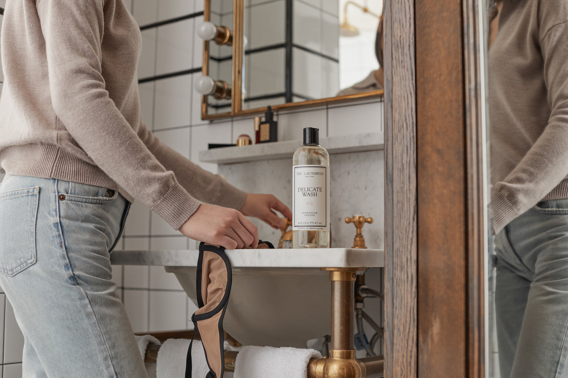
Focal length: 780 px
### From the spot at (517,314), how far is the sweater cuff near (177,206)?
Roughly 0.622 m

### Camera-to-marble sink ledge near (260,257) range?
Roughly 1.364 m

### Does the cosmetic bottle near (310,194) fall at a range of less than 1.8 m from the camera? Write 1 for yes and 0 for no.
1

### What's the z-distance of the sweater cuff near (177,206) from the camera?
Roughly 1.401 m

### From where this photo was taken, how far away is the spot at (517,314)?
Roughly 1.103 m

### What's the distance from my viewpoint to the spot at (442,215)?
Roughly 1.114 m

